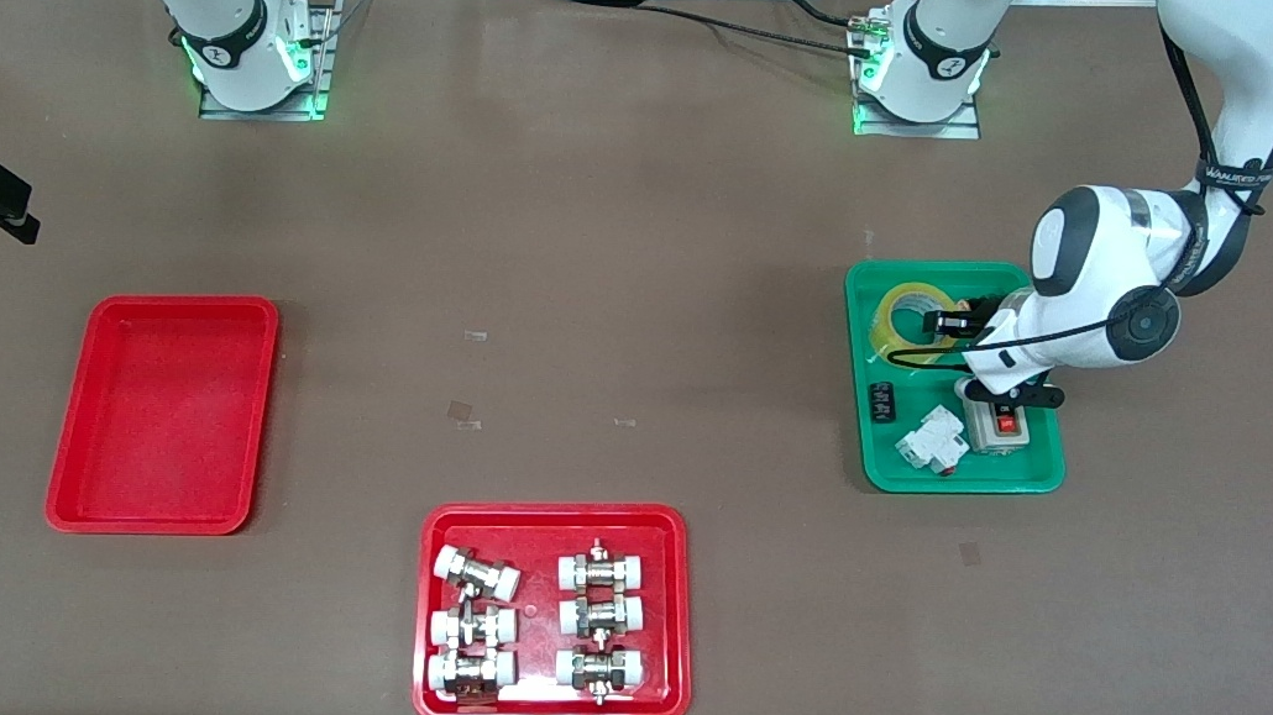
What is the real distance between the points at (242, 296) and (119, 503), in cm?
32.1
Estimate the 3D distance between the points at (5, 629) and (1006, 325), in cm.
125.1
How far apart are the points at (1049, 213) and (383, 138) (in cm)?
92.3
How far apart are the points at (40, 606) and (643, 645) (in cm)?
76.7
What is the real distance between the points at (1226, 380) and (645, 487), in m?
0.826
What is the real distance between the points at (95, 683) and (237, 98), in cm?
85.9
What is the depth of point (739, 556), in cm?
104.7
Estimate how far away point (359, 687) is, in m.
0.993
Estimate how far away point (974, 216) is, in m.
1.202
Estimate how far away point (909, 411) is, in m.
1.102
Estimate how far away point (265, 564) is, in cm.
104.3
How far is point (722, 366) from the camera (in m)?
1.134
